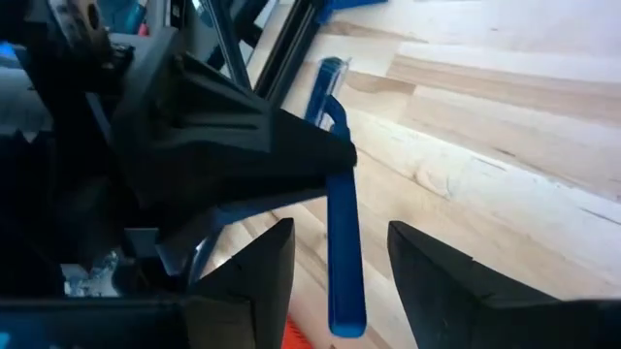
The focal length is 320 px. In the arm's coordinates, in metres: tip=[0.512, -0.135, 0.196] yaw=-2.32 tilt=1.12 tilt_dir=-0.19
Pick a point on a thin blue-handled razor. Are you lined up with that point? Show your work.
Thin blue-handled razor: pixel (342, 242)
Where the gripper would land if it went straight down: (342, 232)
Gap right in the picture ≈ 0.004 m
Gap up in the picture ≈ -0.006 m
Picture right, in the arm's axes = (cos(yaw), sin(yaw)) = (cos(-2.32), sin(-2.32)) = (-0.681, -0.732)
Picture up, in the arm's axes = (-sin(yaw), cos(yaw)) = (0.732, -0.681)
Move = gap right · picture right + gap up · picture up = 0.004 · (-0.681, -0.732) + (-0.006) · (0.732, -0.681) = (-0.007, 0.001) m
New position = tip + move = (0.512, -0.135) + (-0.007, 0.001) = (0.505, -0.134) m
Distance to move = √((-0.007)² + 0.001²) = 0.007 m
Lined up (within 0.02 m)? 0.007 < 0.02, so yes
